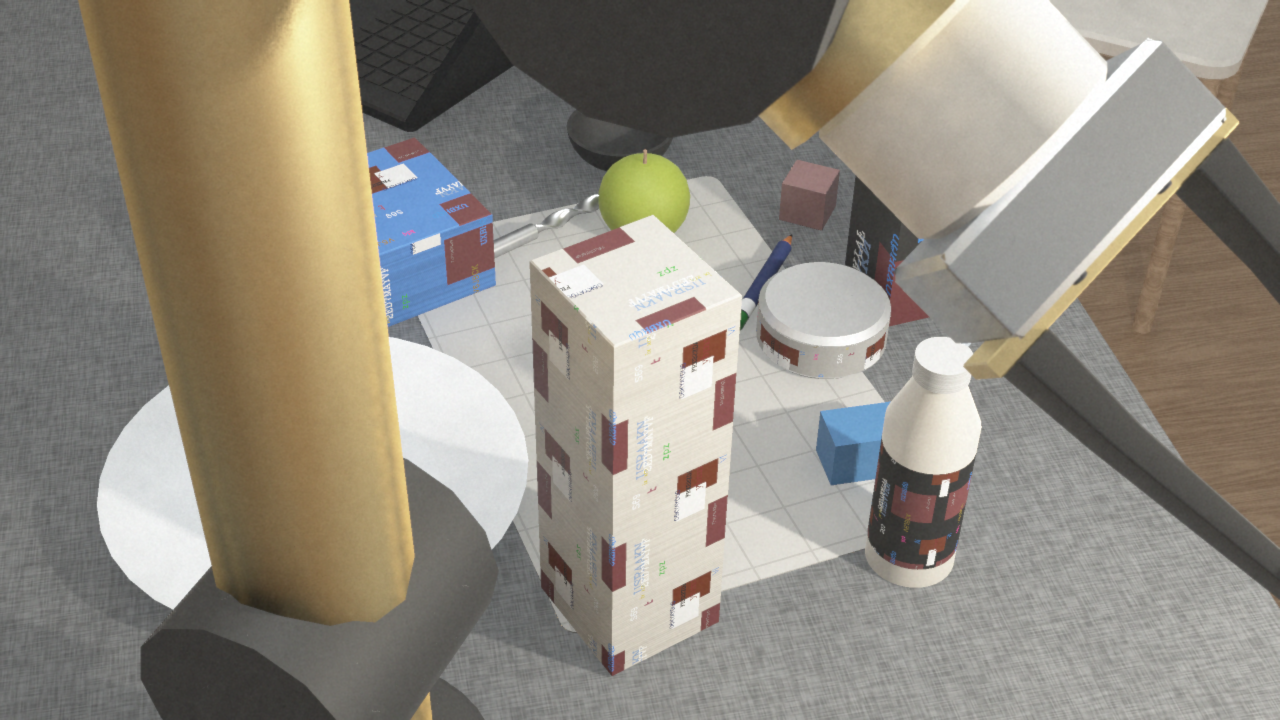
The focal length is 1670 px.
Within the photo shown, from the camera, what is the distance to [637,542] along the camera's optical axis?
82.7cm

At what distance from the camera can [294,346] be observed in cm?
57.4

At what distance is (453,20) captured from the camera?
1.382 meters

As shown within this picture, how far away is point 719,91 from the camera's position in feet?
1.374

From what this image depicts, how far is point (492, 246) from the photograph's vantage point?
3.644 feet

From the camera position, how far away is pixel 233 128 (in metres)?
0.513

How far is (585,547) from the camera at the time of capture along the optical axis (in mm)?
850

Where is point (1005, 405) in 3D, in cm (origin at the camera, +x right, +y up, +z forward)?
(23.0, -2.9, 105.2)

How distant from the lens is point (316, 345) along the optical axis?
1.898 feet

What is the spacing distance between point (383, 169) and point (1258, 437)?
62.10 inches

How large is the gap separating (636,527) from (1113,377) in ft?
1.325

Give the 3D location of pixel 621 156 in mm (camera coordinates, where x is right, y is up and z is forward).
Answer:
(-13, 147, 1204)

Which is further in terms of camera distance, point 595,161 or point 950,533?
point 595,161

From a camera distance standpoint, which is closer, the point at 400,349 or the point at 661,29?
the point at 661,29

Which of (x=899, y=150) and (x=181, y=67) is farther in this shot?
(x=181, y=67)

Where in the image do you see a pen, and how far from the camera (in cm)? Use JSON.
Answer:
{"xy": [763, 278], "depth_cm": 112.8}

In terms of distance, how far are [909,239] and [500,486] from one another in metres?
0.309

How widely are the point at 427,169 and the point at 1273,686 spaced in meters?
0.617
